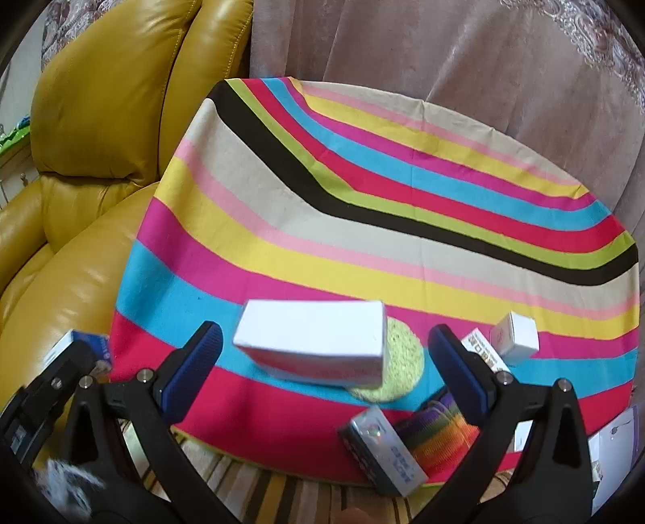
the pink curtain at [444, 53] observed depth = 35.2 centimeters
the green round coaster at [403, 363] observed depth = 18.0 centimeters
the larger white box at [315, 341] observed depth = 12.5 centimeters
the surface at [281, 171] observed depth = 31.2 centimeters
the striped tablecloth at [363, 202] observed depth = 37.9 centimeters
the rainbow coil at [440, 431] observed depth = 12.4 centimeters
